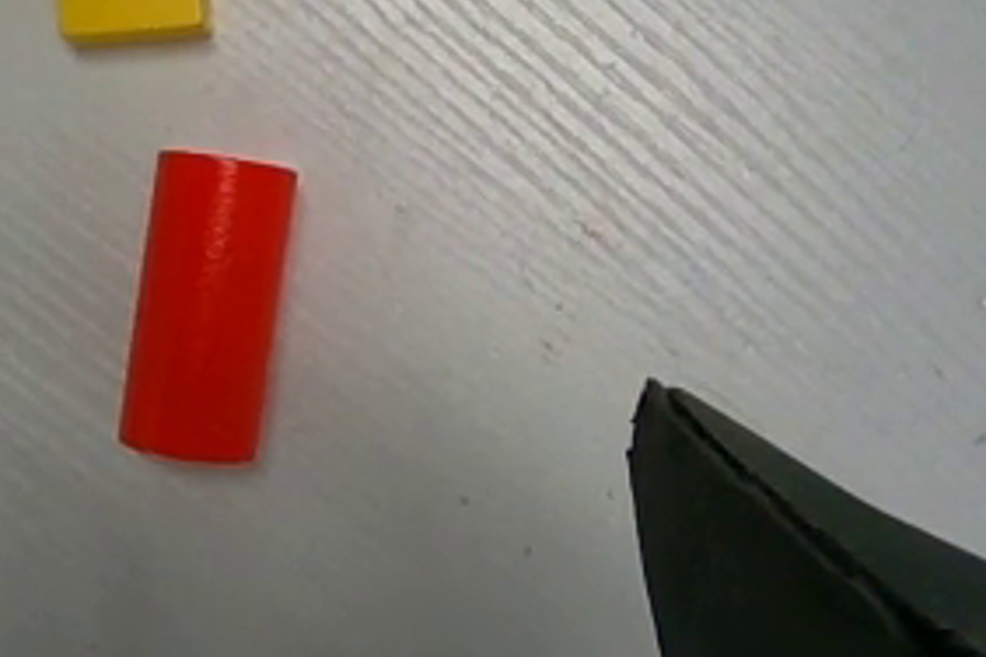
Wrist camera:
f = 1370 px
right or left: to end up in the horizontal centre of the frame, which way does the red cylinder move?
Right.
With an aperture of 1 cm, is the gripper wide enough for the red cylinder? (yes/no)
No.
